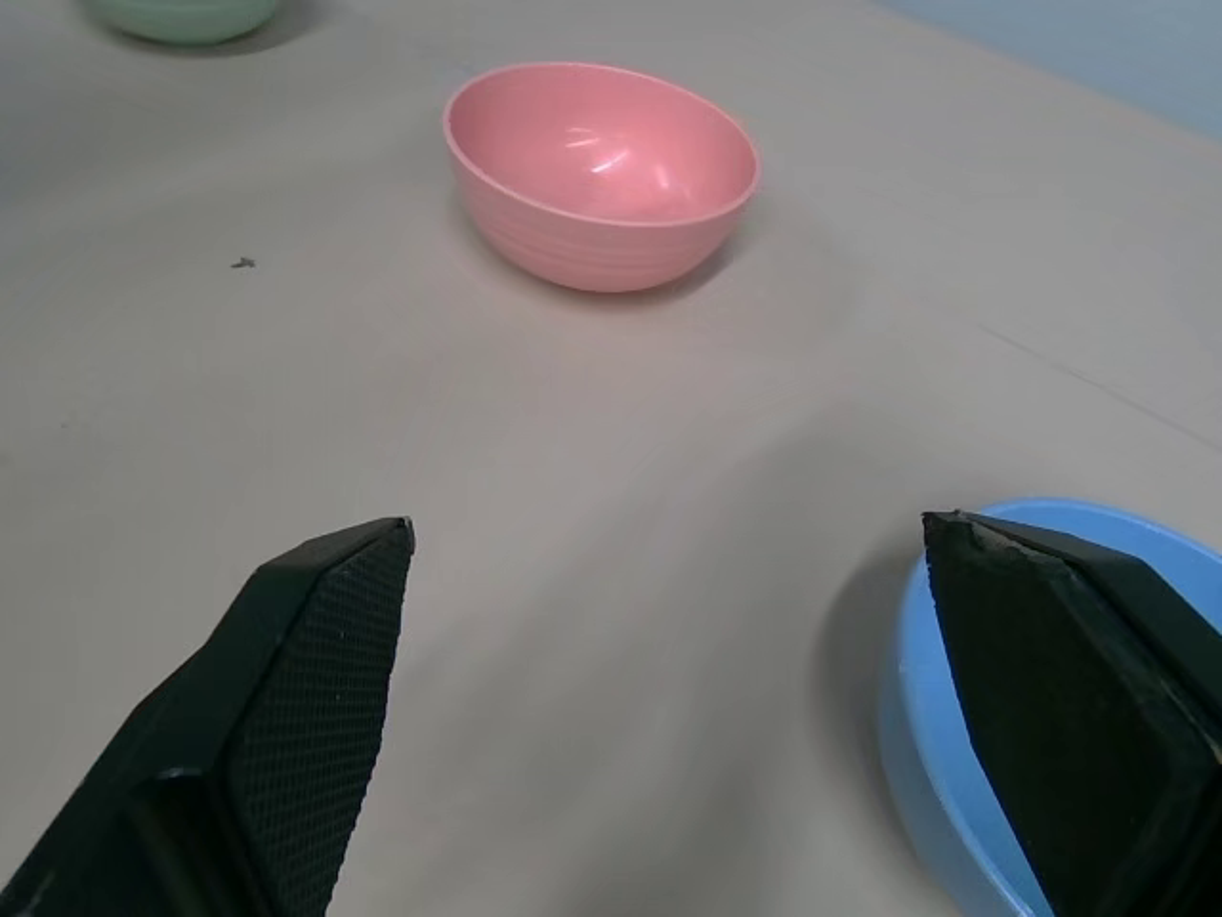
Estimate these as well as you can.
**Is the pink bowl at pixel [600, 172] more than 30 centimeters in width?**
Nope.

